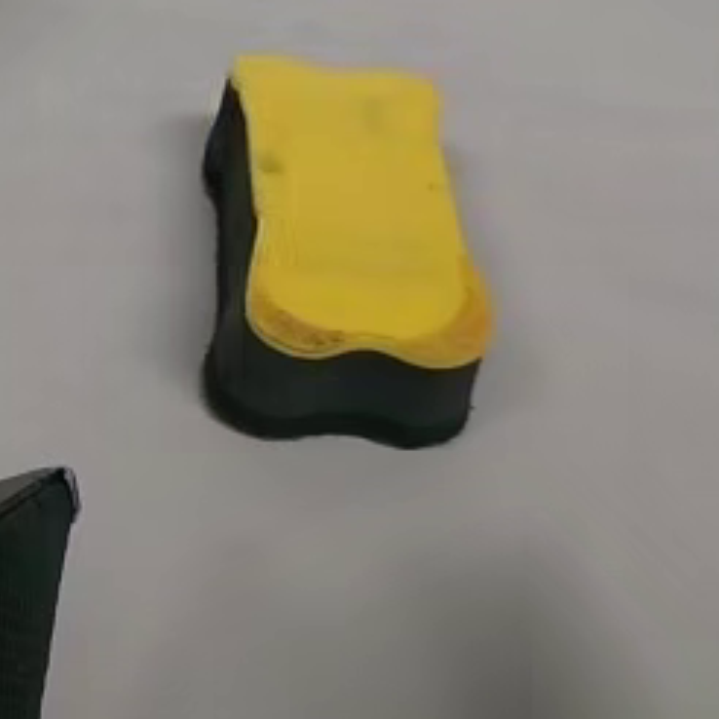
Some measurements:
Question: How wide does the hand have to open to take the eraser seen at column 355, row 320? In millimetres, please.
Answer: Around 34 millimetres, I'd say.

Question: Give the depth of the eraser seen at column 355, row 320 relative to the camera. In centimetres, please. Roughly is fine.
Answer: 15 centimetres.

